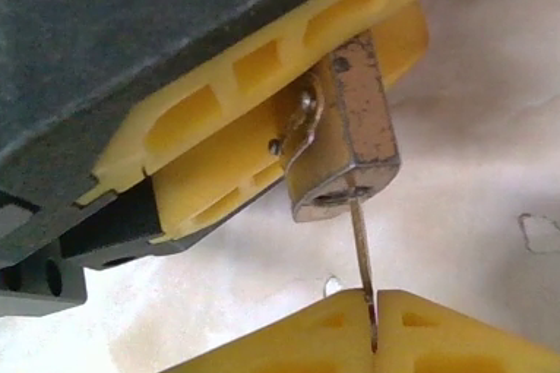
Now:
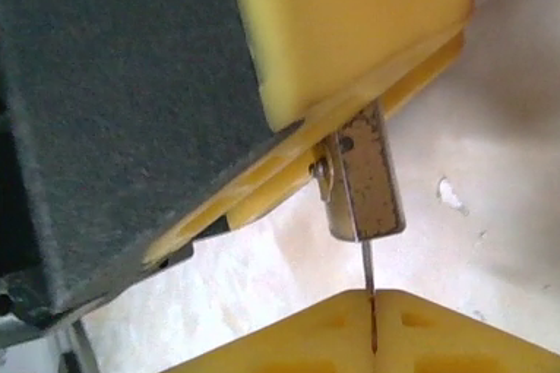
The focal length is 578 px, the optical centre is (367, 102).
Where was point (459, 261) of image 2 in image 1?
hidden
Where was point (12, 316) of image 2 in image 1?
moved
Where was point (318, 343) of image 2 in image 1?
on the gripper
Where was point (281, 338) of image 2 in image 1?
on the gripper
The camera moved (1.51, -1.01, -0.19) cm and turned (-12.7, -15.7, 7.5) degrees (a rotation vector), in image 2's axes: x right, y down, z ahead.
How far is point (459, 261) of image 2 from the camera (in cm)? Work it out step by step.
In image 1: hidden, so can't triangulate
Estimated depth: about 13.5 cm
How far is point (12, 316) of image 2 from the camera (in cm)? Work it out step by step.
In image 1: it moved, so can't triangulate
Estimated depth: about 7.6 cm
